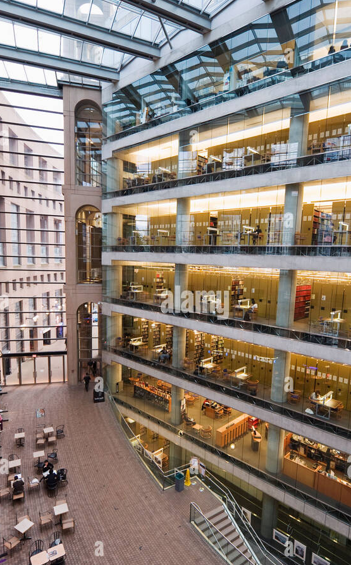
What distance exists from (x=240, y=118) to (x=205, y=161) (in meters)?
2.30

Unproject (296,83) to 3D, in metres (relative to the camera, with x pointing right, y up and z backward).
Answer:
(4.05, 6.54, -13.99)

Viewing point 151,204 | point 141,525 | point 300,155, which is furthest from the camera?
point 151,204

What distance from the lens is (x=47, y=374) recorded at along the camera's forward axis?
27710 mm

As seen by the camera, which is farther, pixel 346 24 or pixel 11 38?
pixel 11 38

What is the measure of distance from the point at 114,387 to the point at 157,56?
57.8ft

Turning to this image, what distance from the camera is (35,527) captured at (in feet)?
38.2

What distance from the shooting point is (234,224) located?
16950 millimetres

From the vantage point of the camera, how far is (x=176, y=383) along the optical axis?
1837 cm

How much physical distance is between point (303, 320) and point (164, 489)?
8.13 metres

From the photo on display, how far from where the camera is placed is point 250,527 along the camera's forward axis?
37.9 feet

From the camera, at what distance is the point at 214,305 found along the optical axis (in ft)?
57.0

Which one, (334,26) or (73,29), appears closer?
(334,26)

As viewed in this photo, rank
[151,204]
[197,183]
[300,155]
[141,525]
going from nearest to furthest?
1. [141,525]
2. [300,155]
3. [197,183]
4. [151,204]

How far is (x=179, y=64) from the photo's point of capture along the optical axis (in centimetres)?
1944

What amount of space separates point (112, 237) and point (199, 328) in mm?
9371

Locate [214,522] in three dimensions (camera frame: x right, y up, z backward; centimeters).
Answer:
(127, -783, -1203)

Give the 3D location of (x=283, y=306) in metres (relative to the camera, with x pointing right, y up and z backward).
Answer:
(3.94, -0.90, -14.25)

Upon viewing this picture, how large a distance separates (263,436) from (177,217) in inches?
411

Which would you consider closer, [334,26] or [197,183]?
[334,26]

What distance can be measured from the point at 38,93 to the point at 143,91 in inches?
275

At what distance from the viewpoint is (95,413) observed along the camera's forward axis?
19.9 metres

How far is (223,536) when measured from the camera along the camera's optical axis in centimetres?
1076
